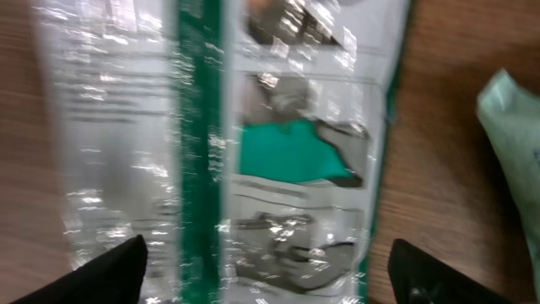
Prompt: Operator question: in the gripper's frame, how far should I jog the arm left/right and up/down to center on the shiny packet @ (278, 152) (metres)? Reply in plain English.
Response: To center the shiny packet @ (278, 152) on the tool axis, the gripper moves 0.005 metres right and 0.023 metres up.

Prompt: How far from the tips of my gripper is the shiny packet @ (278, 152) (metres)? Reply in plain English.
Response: The straight-line distance between the gripper tips and the shiny packet @ (278, 152) is 0.040 metres.

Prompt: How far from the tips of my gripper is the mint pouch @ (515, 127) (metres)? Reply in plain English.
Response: The straight-line distance between the gripper tips and the mint pouch @ (515, 127) is 0.086 metres.

